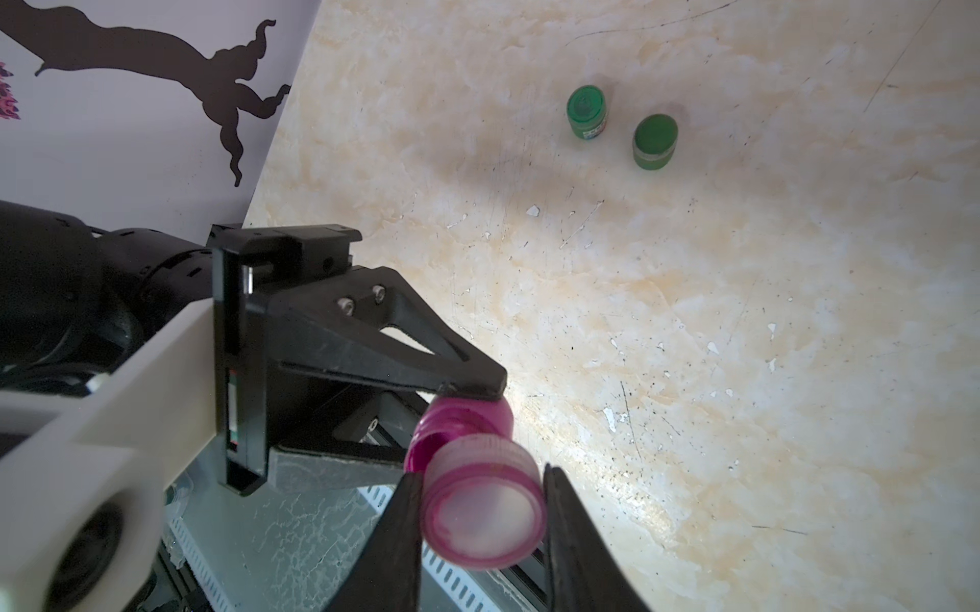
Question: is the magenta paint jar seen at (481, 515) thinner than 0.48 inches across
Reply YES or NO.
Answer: NO

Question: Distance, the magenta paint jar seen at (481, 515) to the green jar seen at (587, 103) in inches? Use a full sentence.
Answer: The real-world distance between the magenta paint jar seen at (481, 515) and the green jar seen at (587, 103) is approximately 12.6 inches.

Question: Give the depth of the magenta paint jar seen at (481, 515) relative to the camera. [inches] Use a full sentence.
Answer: From the viewpoint of this photo, the magenta paint jar seen at (481, 515) is 3.4 inches away.

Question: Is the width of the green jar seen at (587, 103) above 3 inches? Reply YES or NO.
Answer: NO

